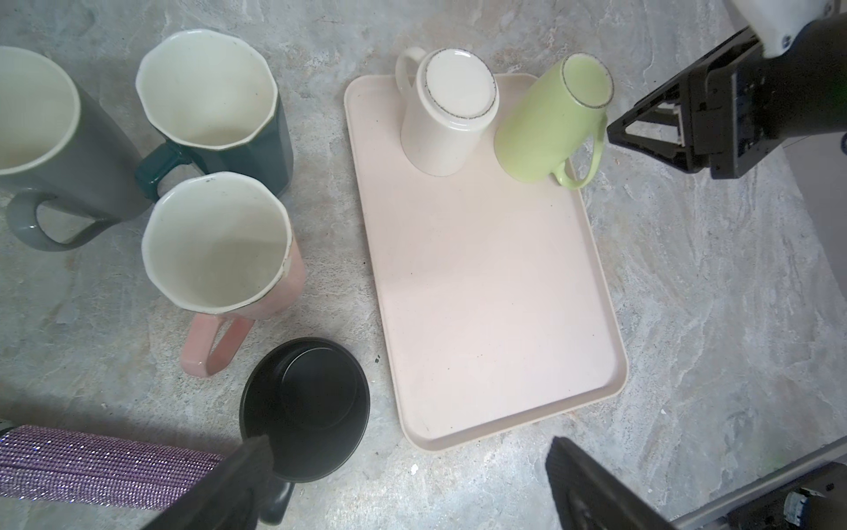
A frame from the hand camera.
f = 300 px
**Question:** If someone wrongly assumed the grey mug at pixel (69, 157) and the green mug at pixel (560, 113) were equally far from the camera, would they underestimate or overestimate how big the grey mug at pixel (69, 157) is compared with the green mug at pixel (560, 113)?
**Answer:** overestimate

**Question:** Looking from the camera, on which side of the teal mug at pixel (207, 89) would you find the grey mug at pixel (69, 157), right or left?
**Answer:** left

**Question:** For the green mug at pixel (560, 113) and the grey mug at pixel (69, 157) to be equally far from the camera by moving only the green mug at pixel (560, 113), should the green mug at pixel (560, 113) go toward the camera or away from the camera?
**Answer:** toward the camera

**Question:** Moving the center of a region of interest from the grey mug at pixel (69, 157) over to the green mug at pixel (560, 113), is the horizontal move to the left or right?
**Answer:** right

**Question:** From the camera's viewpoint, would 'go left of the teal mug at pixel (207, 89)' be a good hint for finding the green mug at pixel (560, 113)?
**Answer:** no

